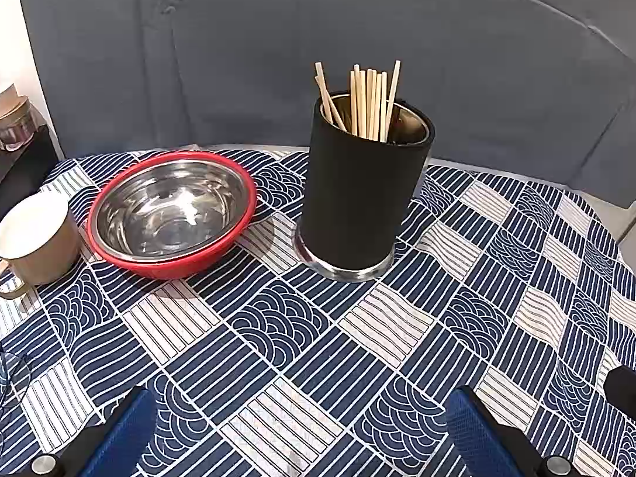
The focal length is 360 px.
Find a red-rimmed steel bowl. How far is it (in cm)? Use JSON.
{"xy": [172, 212], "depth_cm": 38.8}
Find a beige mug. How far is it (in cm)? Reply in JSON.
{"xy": [38, 235], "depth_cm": 29.7}
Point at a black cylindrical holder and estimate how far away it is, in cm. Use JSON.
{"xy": [360, 183], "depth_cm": 28.6}
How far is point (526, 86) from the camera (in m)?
0.397
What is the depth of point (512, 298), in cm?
38.5
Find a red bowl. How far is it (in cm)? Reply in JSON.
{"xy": [178, 268], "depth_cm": 31.5}
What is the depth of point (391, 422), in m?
0.291
